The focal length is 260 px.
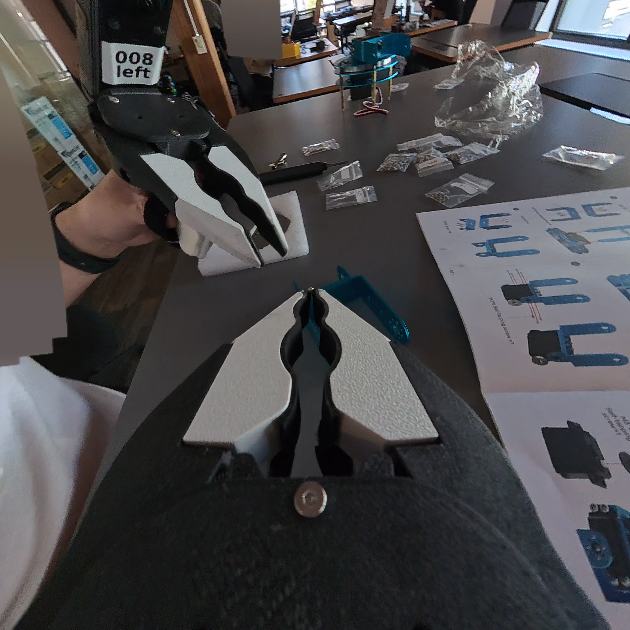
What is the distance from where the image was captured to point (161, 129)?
7.29 inches

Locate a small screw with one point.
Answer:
(311, 289)

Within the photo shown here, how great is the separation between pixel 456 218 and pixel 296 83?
2.846 meters

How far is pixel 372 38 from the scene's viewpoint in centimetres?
44.0

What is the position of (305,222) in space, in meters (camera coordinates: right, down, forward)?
(-0.012, -0.111, 0.317)

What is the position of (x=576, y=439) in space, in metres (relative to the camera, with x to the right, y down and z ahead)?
(0.138, 0.066, 0.139)

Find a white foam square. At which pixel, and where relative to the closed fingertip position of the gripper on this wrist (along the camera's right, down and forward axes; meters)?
(289, 218), offset (-0.029, -0.104, 0.168)

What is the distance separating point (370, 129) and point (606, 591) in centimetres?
57.2

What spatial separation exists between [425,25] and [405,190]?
431.6 cm

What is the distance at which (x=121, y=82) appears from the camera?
18.4 centimetres

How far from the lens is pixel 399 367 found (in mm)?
85

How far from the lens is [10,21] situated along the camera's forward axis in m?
2.300

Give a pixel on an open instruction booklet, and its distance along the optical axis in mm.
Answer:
(545, 289), 190 mm

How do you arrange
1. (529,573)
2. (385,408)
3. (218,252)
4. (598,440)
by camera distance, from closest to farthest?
1. (529,573)
2. (385,408)
3. (598,440)
4. (218,252)

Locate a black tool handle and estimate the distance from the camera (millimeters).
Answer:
[300,170], 383 millimeters

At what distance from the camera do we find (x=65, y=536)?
0.162 m

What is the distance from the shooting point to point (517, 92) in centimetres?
44.8

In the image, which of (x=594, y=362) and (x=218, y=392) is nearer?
(x=218, y=392)

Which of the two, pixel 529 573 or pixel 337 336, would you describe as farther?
pixel 337 336

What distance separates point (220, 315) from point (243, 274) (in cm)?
5.5

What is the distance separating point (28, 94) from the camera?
7.652ft
